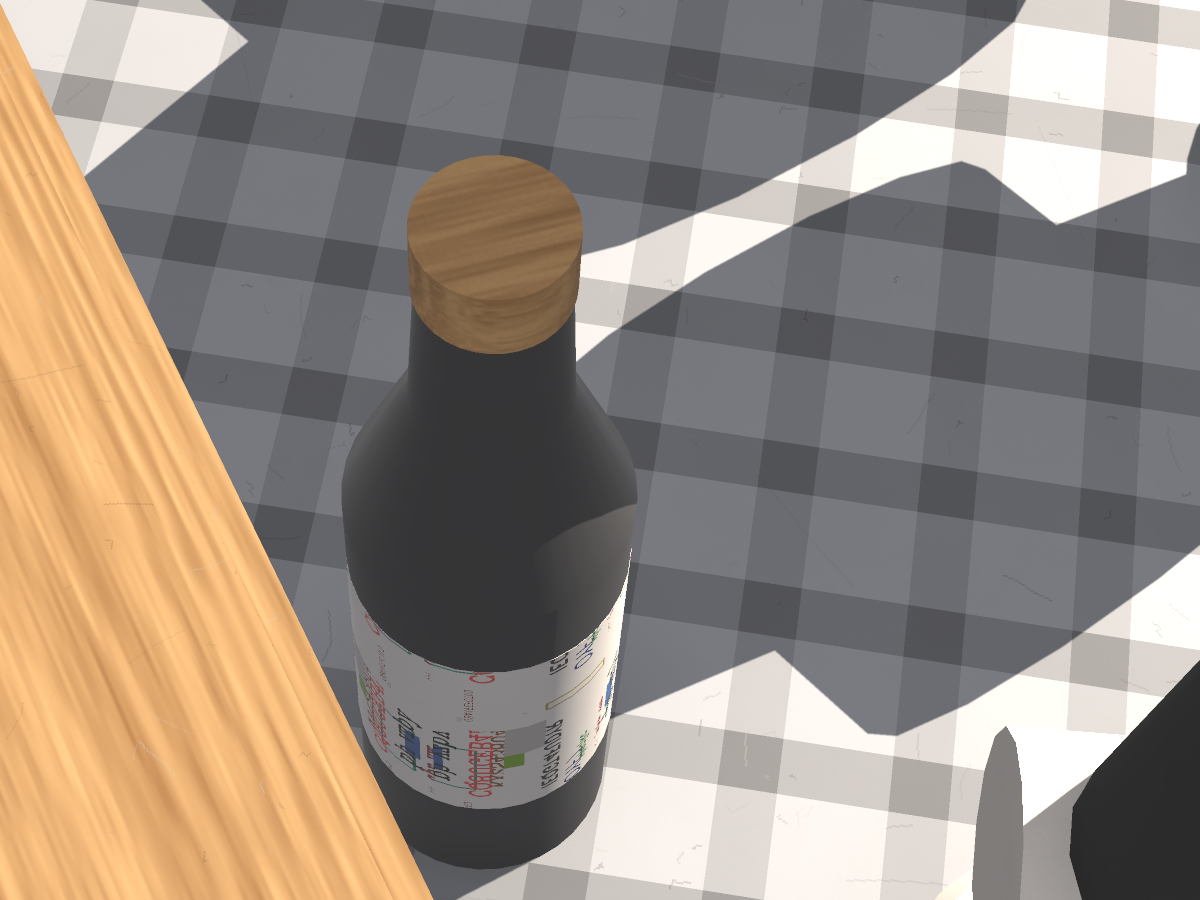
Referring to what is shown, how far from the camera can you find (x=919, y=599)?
65.1cm

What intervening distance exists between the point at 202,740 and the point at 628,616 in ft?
1.207

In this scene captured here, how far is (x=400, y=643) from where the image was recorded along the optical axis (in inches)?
20.08

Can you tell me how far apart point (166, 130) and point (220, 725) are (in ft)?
1.501

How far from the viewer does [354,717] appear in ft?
2.056

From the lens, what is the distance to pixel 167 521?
0.964ft

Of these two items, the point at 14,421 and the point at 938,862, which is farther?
the point at 938,862

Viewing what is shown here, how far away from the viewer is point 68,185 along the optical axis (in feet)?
1.040

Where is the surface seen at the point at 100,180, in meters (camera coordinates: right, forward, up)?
(-0.142, 0.705, 0.076)

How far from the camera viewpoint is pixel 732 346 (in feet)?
2.254

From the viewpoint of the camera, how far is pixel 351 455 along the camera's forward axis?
50.1 centimetres

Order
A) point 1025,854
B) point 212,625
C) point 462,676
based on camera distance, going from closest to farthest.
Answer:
1. point 212,625
2. point 1025,854
3. point 462,676

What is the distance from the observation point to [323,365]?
67.8cm

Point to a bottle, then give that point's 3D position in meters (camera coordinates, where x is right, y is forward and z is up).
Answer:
(489, 531), at (-0.021, 0.473, -0.015)

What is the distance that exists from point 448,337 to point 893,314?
287mm

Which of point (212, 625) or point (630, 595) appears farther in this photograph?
point (630, 595)

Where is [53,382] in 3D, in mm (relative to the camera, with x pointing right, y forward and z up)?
(-67, 302, 8)

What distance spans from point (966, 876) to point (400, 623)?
161 millimetres
